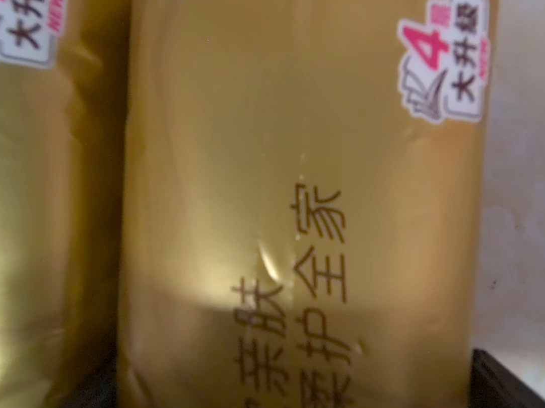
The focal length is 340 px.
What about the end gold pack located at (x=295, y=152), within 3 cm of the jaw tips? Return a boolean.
false
